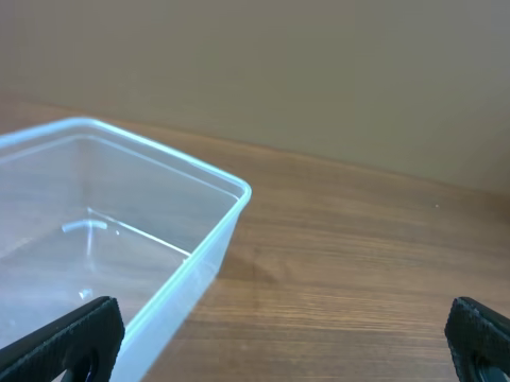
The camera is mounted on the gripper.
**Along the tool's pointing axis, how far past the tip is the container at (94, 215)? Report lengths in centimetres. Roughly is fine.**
24 cm.

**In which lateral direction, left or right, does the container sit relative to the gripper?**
Left.

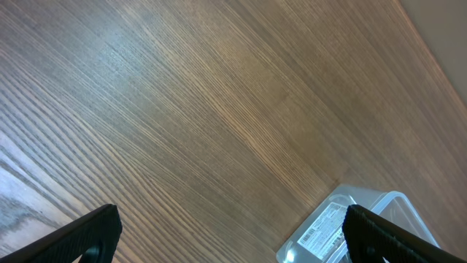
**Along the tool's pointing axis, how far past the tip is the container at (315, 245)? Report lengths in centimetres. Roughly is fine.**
14 cm.

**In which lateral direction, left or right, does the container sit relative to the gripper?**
Right.

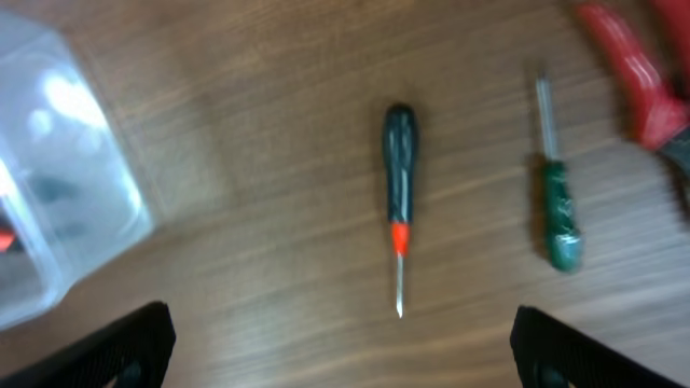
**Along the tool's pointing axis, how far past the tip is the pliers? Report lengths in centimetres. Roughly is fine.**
13 cm.

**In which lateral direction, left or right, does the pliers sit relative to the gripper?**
Right.

